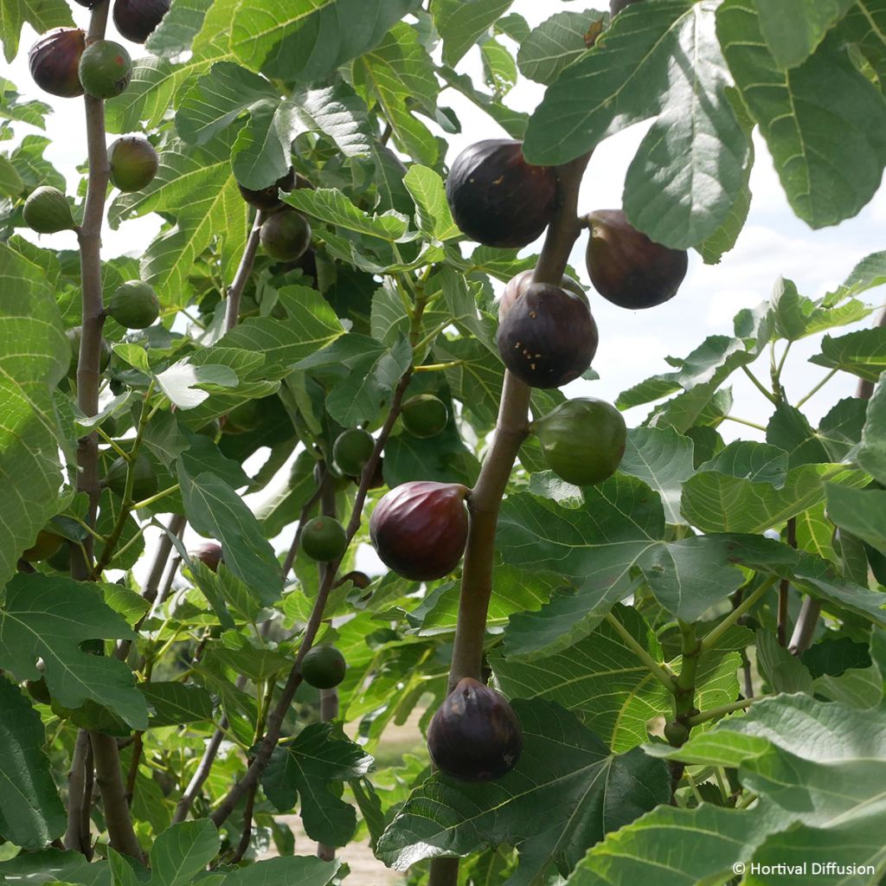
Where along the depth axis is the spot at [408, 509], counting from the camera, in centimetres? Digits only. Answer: 73.5
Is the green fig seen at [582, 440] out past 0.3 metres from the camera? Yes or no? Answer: yes
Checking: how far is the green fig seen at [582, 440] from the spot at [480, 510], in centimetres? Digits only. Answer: 5.8
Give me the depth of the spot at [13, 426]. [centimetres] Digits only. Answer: 71.5
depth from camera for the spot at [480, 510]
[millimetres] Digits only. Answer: 714
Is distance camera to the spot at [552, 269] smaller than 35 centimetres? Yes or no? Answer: no
